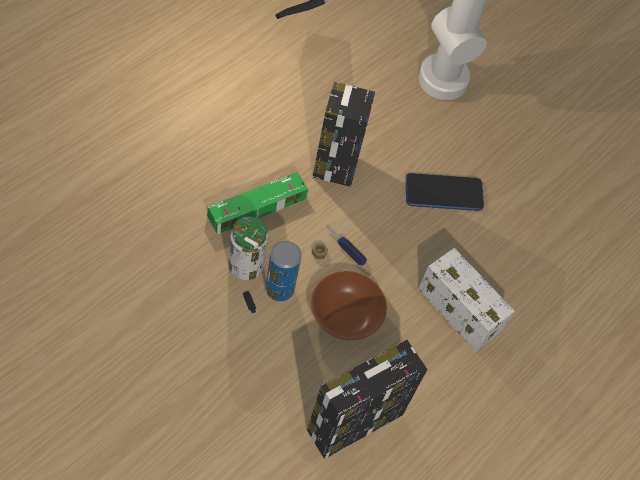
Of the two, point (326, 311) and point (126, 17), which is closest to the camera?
point (326, 311)
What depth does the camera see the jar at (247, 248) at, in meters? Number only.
1.73
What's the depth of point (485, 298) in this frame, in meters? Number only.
1.77
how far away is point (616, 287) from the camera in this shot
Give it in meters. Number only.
1.92
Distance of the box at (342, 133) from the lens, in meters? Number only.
1.82
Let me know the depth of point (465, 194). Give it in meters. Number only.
1.97
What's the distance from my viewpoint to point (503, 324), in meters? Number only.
1.79
